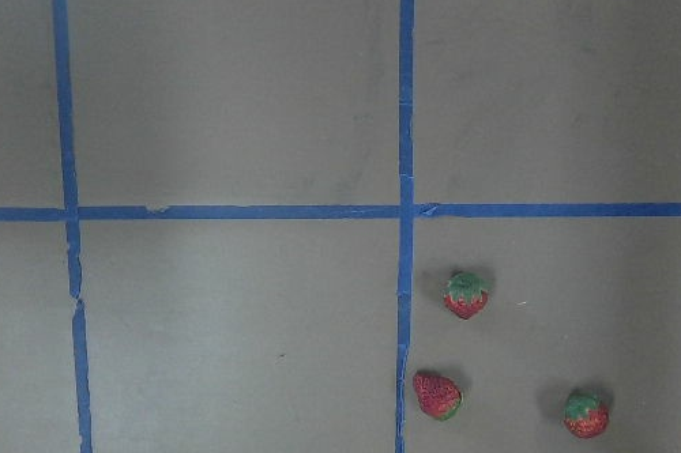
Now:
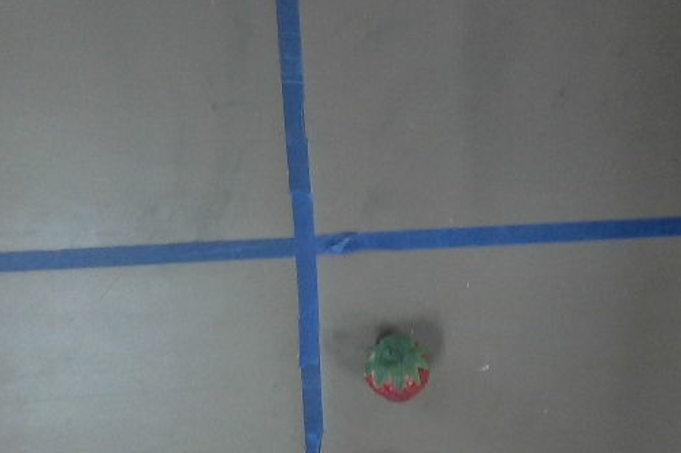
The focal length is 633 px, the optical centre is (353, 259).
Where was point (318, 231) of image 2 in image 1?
[415, 201]
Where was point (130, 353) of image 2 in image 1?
[285, 279]
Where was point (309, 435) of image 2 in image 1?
[400, 346]
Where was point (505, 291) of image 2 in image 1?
[539, 249]
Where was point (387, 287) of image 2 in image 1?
[459, 242]
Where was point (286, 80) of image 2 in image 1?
[402, 103]
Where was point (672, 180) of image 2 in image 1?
[651, 178]
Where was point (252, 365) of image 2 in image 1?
[365, 292]
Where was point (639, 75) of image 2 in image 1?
[628, 109]
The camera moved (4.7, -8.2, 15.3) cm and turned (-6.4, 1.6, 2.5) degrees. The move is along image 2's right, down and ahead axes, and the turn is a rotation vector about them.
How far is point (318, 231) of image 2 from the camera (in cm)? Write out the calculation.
Same point in image 1: (415, 201)
Lens distortion: small
Without the rotation = (415, 201) rotated by (6.4, -1.6, -2.5) degrees = (394, 127)
Disparity in y = 127 - 231 = -104 px
Pixels from centre = 127 - 259 = -132 px
Depth = (focal length * move down - pixels from centre * move ahead) / disparity = (633 * (-8.2) - (-132) * 15.3) / (-104) = (-5190.6 - (-2019.6)) / (-104) = -3171 / (-104) = 30.5 cm
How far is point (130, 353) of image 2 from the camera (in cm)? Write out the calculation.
Same point in image 1: (285, 279)
Lens distortion: small
Without the rotation = (285, 279) rotated by (6.4, -1.6, -2.5) degrees = (266, 212)
Disparity in y = 212 - 353 = -141 px
Pixels from centre = 212 - 259 = -47 px
Depth = (focal length * move down - pixels from centre * move ahead) / disparity = (633 * (-8.2) - (-47) * 15.3) / (-141) = (-5190.6 - (-719.1)) / (-141) = -4471.5 / (-141) = 31.7 cm
